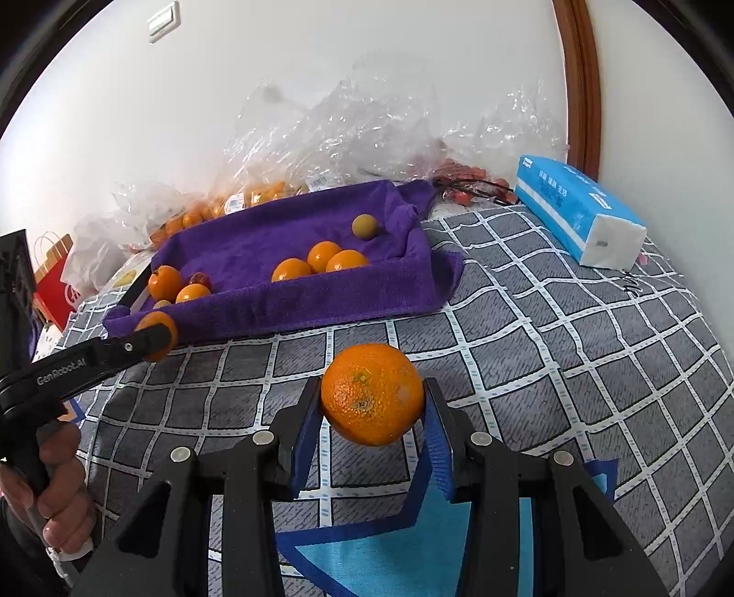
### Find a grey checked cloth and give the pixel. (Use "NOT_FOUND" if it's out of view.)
[550, 345]

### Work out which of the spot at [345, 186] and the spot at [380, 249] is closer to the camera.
That would be the spot at [380, 249].

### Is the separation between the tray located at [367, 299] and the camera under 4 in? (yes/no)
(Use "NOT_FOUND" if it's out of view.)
no

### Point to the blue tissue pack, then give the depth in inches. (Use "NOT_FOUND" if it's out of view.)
[578, 211], 7.4 in

